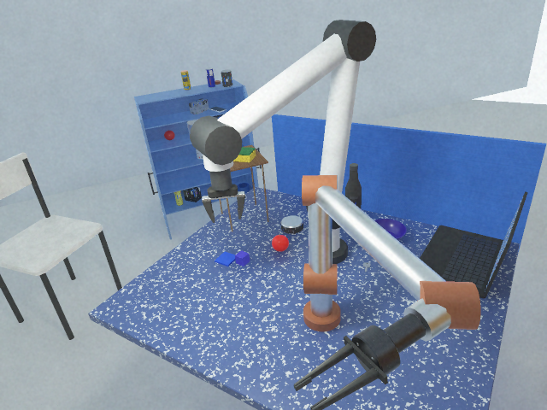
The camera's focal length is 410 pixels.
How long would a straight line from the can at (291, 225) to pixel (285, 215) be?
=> 0.14 meters
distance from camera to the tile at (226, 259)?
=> 1.43 meters
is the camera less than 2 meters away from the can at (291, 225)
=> yes
